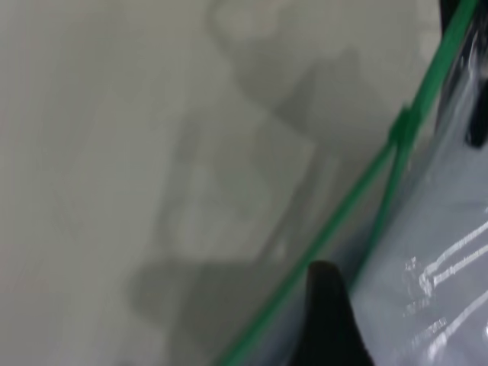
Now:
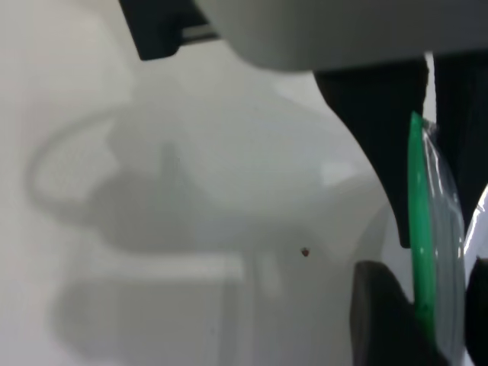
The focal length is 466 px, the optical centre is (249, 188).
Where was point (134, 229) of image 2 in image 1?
[313, 194]
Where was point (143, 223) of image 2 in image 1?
[321, 191]
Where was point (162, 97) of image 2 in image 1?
[357, 94]
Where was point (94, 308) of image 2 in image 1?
[272, 246]
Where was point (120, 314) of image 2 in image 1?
[290, 256]
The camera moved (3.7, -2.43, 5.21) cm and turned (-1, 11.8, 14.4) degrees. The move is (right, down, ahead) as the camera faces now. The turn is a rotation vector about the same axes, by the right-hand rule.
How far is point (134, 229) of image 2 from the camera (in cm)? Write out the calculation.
Match in image 1: (313, 194)
Lens distortion: small
Without the rotation = (313, 194) rotated by (1, -11.8, -14.4) degrees = (216, 182)
Shift in x = 216 − 134 = 82 px
Pixels from centre = 216 − 249 = -33 px
Depth = (focal length × move right − pixels from centre × move ahead) ÷ shift = (466 × 3.7 − (-33) × 5.21) ÷ 82 = (1724.2 − (-171.93)) ÷ 82 = 1896.13 ÷ 82 = 23.1 cm
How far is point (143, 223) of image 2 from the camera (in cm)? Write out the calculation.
Match in image 1: (321, 191)
Lens distortion: small
Without the rotation = (321, 191) rotated by (1, -11.8, -14.4) degrees = (223, 177)
Shift in x = 223 − 143 = 80 px
Pixels from centre = 223 − 249 = -26 px
Depth = (focal length × move right − pixels from centre × move ahead) ÷ shift = (466 × 3.7 − (-26) × 5.21) ÷ 80 = (1724.2 − (-135.46)) ÷ 80 = 1859.66 ÷ 80 = 23.2 cm
